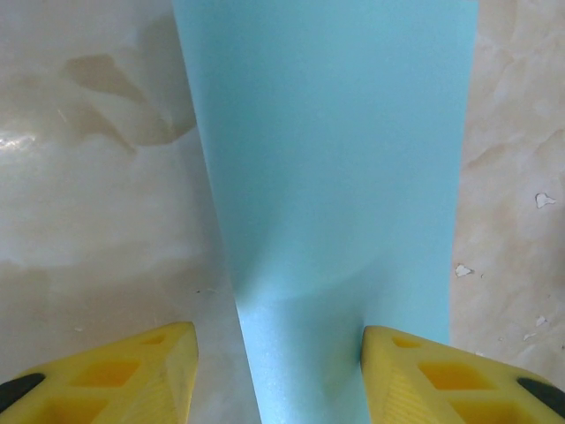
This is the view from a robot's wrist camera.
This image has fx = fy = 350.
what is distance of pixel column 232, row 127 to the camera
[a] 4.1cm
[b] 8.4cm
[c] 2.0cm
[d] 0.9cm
b
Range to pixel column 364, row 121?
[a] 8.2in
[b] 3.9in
b
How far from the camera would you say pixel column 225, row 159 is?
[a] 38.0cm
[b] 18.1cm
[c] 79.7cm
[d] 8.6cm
d
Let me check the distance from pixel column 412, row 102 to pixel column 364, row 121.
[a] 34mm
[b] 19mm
b
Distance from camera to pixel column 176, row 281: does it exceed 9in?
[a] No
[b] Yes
a
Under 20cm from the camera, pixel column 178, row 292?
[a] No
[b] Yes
b
